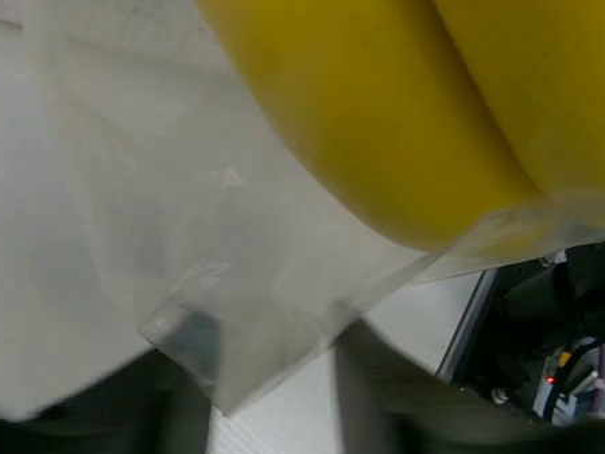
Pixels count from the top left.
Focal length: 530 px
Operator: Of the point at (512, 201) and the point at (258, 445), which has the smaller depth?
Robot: The point at (512, 201).
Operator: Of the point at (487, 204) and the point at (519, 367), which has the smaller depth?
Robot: The point at (487, 204).
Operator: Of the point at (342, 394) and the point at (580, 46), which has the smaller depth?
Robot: The point at (580, 46).
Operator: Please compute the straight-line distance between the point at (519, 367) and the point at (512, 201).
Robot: 39.4 centimeters.
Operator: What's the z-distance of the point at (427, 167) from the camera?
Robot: 9.3 centimeters.
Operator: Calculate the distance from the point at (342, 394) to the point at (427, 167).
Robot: 5.4 centimeters.
